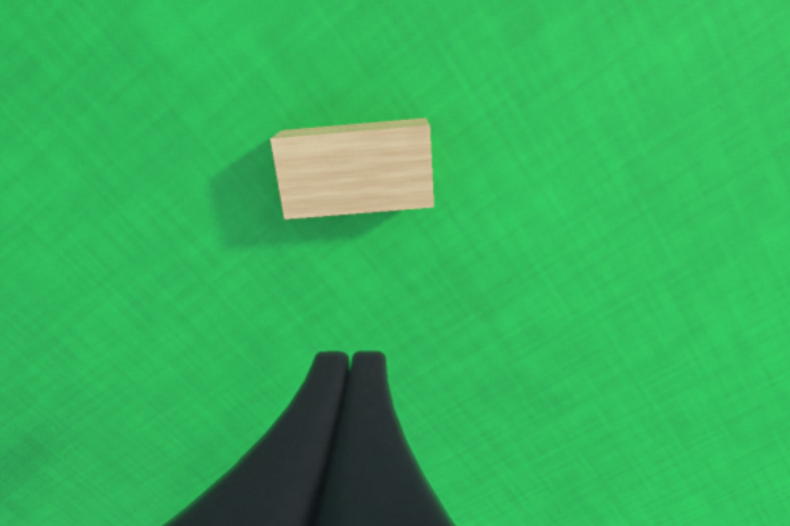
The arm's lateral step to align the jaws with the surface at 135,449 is 0.097 m to the left.
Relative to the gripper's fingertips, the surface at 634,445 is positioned 0.105 m to the right, 0.091 m down and 0.080 m forward.
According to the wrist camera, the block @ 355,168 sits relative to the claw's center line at 0.024 m up.
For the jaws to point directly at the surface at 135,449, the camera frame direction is down.
